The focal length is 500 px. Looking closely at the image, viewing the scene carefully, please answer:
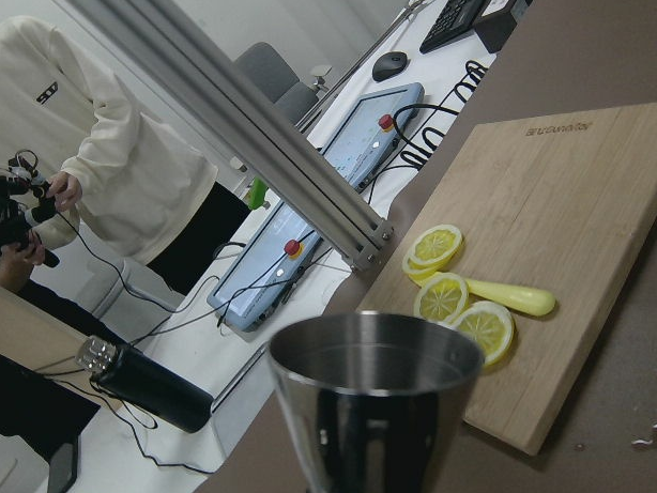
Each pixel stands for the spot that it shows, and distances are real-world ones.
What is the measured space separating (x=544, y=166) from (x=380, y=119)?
0.53 meters

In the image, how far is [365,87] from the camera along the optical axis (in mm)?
1292

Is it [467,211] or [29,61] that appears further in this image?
[29,61]

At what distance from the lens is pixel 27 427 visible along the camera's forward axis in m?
1.31

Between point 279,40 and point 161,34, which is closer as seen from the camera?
point 161,34

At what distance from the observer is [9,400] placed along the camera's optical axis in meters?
1.28

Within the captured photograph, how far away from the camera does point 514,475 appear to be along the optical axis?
1.119 feet

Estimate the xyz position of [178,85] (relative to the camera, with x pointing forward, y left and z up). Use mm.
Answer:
(459, 139, 149)

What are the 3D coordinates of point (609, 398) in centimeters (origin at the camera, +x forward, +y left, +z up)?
(33.3, -18.8, -10.2)

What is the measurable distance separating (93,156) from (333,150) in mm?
627

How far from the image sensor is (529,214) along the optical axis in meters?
0.46

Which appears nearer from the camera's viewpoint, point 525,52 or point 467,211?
point 467,211

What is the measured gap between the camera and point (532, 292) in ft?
1.30

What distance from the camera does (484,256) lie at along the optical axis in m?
0.47

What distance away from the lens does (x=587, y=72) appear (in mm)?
562

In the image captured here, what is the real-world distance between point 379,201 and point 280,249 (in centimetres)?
21.8

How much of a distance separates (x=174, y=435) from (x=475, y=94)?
0.73 meters

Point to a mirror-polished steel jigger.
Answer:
(377, 396)
